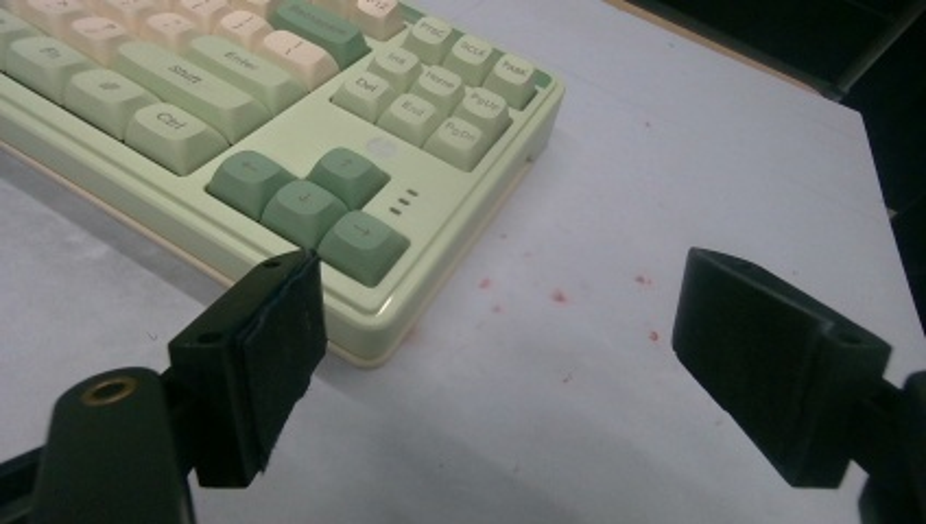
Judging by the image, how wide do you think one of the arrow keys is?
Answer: Roughly 1.7 cm
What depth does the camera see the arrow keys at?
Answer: Roughly 13.1 cm
